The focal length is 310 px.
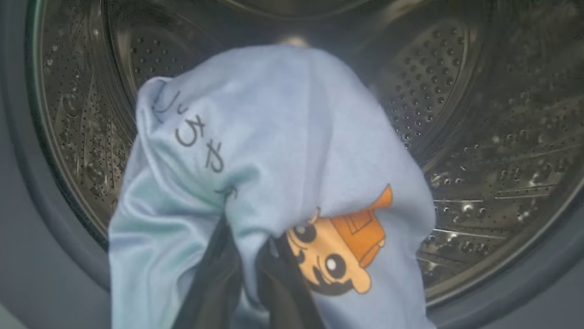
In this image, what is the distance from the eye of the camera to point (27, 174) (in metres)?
0.155

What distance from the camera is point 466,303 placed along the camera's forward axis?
201mm

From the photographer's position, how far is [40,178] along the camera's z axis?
165mm

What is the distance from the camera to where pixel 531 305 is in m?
0.172

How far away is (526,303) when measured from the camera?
0.572 feet

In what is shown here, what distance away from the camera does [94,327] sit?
6.23 inches

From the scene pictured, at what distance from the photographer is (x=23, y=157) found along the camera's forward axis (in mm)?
151

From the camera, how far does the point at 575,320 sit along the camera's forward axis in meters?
0.152

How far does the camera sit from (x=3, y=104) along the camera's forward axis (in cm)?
13.5
